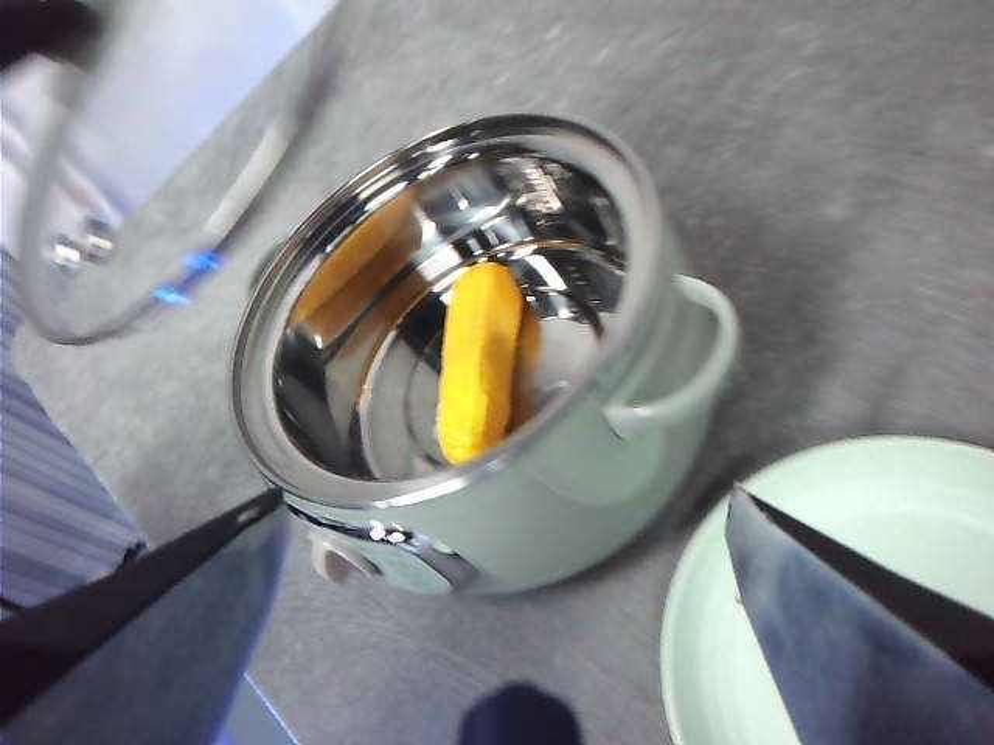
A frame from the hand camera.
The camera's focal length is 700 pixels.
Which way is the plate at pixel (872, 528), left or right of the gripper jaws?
right
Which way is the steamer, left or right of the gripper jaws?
left
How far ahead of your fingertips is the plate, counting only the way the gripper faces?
161 millimetres
